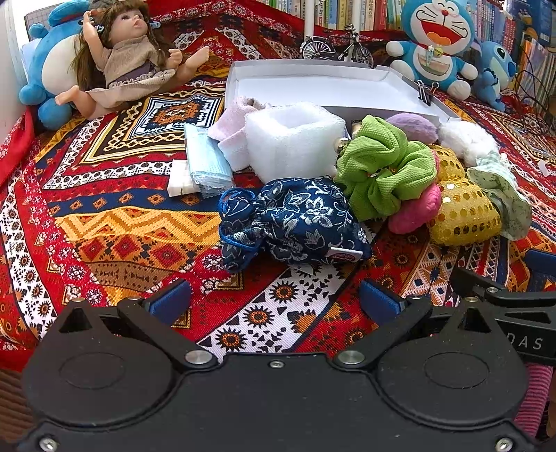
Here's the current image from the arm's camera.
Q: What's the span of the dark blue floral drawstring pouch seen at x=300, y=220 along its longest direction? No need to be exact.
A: approximately 0.08 m
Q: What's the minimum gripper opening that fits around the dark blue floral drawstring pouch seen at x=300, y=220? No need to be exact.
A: approximately 0.05 m
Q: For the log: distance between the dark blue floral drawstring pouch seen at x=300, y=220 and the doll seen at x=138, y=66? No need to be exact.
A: approximately 0.37 m
